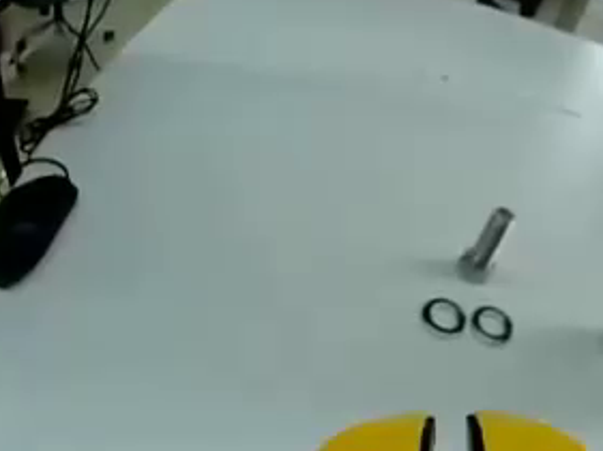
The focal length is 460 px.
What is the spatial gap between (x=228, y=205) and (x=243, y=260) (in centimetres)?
6.5

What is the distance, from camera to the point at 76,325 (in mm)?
298

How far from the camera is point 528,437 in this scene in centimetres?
8.2

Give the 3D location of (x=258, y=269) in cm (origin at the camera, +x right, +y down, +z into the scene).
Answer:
(-3.4, 3.4, 35.5)

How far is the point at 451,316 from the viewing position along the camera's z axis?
335 millimetres

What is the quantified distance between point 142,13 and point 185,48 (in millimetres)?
2476

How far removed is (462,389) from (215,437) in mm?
170

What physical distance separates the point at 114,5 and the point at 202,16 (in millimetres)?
2587

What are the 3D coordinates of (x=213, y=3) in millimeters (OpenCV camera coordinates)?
(-189, -401, 772)

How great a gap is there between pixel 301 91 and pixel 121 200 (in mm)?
276

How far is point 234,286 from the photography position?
0.340 m

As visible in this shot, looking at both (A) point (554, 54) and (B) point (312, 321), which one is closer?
(B) point (312, 321)

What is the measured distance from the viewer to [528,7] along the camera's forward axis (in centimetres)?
309.6

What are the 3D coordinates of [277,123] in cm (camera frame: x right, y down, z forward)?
(-2.9, -11.2, 50.2)

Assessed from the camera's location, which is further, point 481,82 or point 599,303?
point 481,82

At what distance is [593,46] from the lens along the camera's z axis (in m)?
1.082

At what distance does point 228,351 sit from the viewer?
30.1cm

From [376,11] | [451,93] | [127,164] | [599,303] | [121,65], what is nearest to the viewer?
[599,303]

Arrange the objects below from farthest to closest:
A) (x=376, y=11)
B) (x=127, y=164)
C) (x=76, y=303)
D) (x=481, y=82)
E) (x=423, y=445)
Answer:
(x=376, y=11)
(x=481, y=82)
(x=127, y=164)
(x=76, y=303)
(x=423, y=445)

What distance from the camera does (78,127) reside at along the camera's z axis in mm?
458

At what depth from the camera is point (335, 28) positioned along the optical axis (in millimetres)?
739

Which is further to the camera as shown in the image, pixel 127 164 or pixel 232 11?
pixel 232 11

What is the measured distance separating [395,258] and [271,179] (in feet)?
0.463
